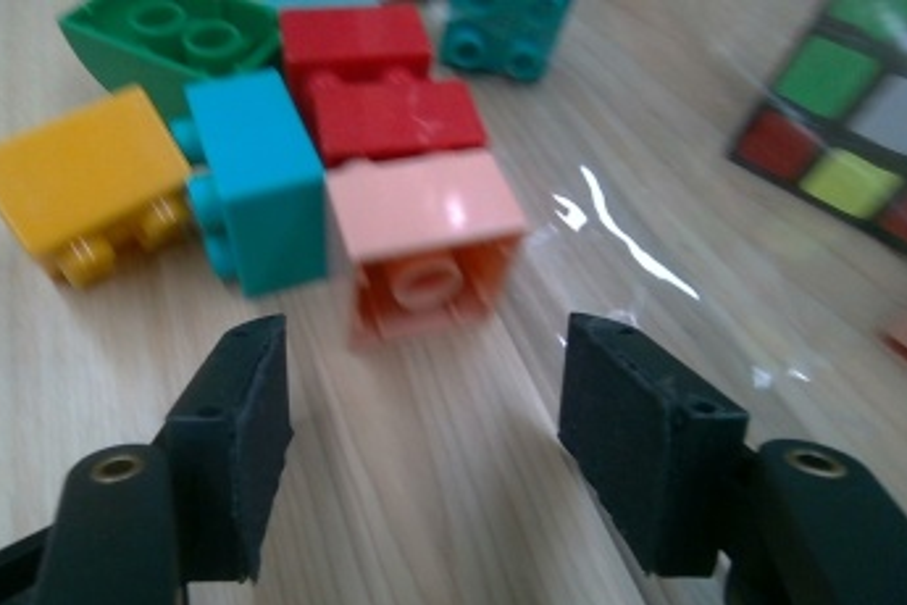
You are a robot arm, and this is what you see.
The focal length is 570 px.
the blue brick at (256,195) max extent: 42 mm.
the pink-orange brick at (427,211) grip opening: 30 mm.
depth reading for the pink-orange brick at (427,211): 97 mm.
farther one between the blue brick at (256,195) and the green brick at (829,74): The green brick.
the green brick at (829,74) est. width: 16 mm.
est. distance the green brick at (829,74) to the blue brick at (256,195): 130 mm.
width of the blue brick at (256,195) in scene: 24 mm.
